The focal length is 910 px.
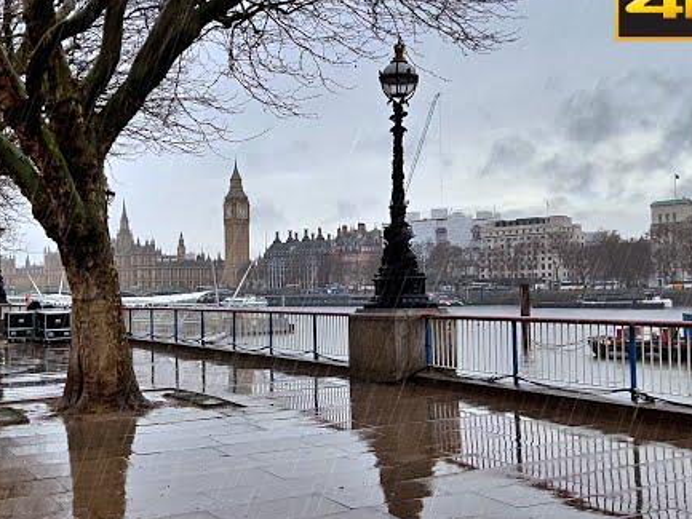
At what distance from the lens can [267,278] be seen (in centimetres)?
4790

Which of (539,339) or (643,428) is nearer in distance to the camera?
(643,428)

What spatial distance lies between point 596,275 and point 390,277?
1514 centimetres

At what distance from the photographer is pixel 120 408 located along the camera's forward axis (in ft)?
38.1

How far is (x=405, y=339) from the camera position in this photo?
535 inches

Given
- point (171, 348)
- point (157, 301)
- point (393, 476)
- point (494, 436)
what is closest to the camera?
point (393, 476)

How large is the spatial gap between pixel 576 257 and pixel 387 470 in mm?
22109

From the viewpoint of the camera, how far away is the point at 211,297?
73019mm

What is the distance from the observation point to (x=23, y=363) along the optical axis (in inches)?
810

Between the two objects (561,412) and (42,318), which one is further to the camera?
(42,318)

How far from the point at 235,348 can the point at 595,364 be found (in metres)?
10.2

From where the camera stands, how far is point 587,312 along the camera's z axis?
92.8 ft

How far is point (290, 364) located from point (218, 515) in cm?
1064

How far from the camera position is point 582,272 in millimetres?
27929

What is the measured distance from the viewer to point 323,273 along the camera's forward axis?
39.7 m

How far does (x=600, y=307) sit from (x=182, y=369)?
15.4 m

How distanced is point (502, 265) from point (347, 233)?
1627 centimetres

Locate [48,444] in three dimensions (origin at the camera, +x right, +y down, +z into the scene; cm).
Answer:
(-306, 191, 951)

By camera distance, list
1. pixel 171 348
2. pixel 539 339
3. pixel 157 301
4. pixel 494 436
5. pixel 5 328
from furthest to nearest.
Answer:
pixel 157 301 → pixel 5 328 → pixel 171 348 → pixel 539 339 → pixel 494 436

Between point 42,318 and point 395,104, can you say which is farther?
point 42,318

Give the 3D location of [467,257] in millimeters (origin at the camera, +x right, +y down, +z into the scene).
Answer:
(3524, -46, 26293)

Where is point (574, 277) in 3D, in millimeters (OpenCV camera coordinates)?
(7223, 557, 28560)

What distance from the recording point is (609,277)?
27.4 metres
